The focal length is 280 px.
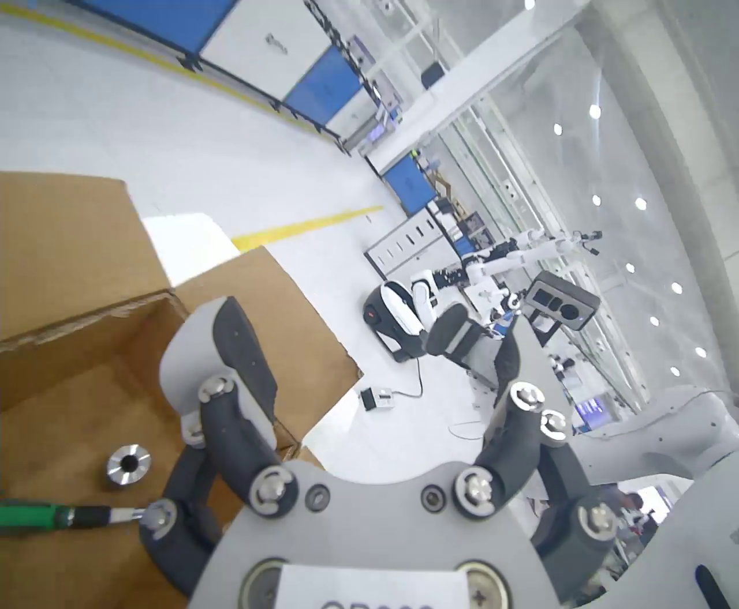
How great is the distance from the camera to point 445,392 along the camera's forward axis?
9.623 feet

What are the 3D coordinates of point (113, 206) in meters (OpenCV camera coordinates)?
(-0.256, -0.095, 0.253)

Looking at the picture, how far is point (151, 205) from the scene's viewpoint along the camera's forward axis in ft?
4.14

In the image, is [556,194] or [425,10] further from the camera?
[556,194]

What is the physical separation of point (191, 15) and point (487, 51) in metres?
6.15

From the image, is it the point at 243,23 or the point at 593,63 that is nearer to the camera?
the point at 243,23

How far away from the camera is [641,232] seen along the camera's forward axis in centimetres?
621.2

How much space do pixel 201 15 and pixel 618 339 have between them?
9.70 meters

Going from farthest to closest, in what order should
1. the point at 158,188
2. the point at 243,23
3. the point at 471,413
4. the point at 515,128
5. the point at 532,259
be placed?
the point at 515,128 > the point at 471,413 > the point at 243,23 > the point at 532,259 > the point at 158,188

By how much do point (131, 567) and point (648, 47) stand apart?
7.75 m

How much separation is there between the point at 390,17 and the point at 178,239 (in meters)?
7.50

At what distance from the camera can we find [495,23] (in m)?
5.60

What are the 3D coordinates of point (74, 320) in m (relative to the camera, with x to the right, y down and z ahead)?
(-0.249, 0.013, 0.212)

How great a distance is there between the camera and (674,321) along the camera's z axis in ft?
20.86

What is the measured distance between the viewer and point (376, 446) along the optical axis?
1599 mm

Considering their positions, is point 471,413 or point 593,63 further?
point 593,63

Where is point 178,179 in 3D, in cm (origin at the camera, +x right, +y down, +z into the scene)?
(-110.9, -70.0, 148.8)

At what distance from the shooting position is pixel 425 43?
236.15 inches

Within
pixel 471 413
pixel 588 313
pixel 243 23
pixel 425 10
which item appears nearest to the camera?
pixel 588 313

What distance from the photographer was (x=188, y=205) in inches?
57.35

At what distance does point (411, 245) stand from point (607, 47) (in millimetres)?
6606

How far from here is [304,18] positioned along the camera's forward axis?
96.87 inches

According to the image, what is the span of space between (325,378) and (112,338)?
0.792 ft
